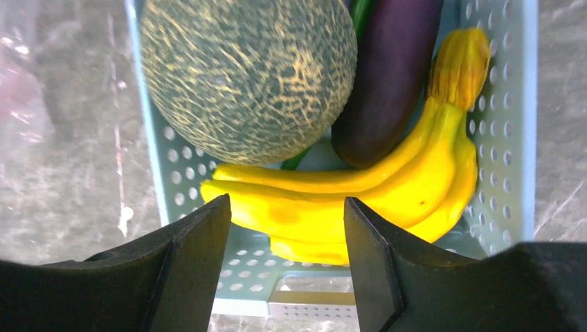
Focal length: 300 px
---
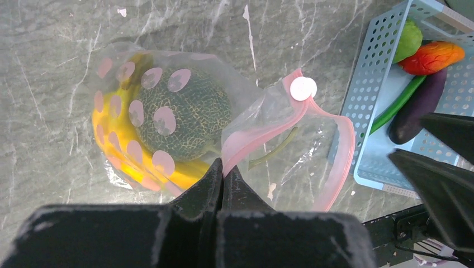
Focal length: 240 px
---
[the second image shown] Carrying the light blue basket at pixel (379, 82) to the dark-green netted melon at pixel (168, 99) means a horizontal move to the left in the frame.
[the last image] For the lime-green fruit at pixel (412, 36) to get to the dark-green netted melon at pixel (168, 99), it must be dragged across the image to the left.
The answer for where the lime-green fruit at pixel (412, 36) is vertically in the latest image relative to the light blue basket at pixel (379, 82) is up.
